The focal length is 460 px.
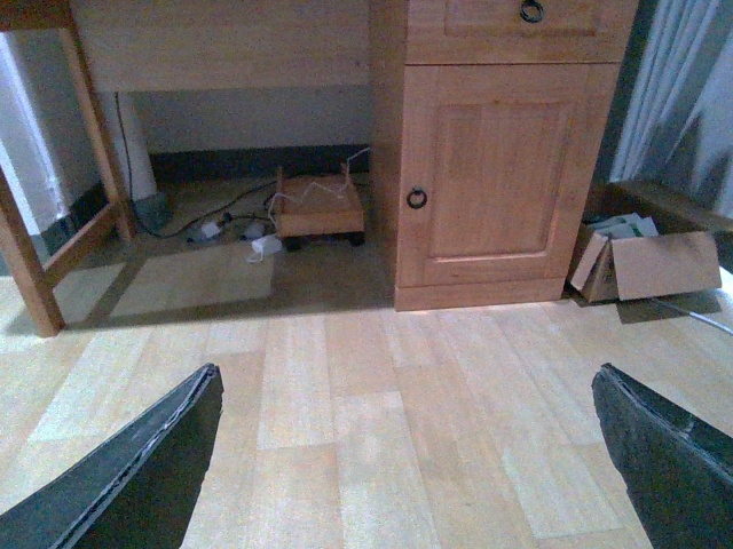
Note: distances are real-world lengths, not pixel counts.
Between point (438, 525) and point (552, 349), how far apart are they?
0.466 meters

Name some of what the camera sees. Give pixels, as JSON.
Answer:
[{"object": "cardboard box", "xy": [647, 263]}]

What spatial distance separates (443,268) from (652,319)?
482 millimetres

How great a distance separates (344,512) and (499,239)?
0.658 meters

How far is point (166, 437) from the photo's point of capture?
0.077m

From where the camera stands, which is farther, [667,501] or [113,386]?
[113,386]

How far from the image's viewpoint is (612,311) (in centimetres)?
104.3

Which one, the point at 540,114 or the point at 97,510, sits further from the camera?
the point at 540,114

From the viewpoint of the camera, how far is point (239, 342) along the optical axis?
972mm

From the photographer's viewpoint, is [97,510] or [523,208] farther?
[523,208]

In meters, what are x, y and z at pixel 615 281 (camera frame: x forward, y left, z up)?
(1.063, -0.583, -0.005)

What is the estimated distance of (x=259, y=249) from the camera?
1.324 metres

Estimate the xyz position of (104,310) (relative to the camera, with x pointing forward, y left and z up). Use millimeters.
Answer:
(1081, 625, -73)

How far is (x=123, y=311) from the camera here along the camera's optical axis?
1075 millimetres

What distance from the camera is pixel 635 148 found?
132.9 cm

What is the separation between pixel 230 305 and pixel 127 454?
3.485 ft

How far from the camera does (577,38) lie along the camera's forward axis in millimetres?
818

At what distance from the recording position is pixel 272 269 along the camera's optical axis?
4.041 ft
